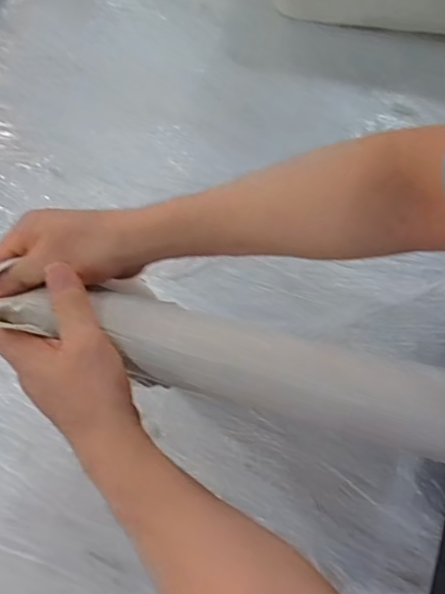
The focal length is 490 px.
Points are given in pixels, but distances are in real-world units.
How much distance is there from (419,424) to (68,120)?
81.5 centimetres

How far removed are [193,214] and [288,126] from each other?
1.833ft

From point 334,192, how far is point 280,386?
149 mm

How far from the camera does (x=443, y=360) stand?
0.754 metres

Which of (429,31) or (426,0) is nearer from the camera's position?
(426,0)

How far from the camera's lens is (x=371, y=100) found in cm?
83.7

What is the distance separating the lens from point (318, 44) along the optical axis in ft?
2.821

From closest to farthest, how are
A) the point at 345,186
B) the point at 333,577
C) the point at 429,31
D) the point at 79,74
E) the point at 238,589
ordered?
the point at 238,589, the point at 345,186, the point at 333,577, the point at 429,31, the point at 79,74

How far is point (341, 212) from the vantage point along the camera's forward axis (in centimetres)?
36.9

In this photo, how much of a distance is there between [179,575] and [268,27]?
88.8 centimetres

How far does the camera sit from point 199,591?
1.053ft

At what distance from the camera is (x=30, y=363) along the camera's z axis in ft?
1.258

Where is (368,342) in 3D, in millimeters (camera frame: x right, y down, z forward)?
(236, 68, 773)

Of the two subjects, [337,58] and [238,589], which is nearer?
[238,589]

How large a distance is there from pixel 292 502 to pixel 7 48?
97.1cm

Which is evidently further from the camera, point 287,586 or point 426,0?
point 426,0

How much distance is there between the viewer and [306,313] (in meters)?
0.798

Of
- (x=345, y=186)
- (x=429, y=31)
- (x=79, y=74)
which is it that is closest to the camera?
(x=345, y=186)

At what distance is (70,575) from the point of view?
79.0 cm

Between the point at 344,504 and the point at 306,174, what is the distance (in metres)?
0.567

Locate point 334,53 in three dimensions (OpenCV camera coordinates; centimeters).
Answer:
(21.1, -45.7, 85.0)

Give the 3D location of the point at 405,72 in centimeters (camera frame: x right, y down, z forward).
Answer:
(34.0, -41.8, 83.3)

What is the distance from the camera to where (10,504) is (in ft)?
2.685
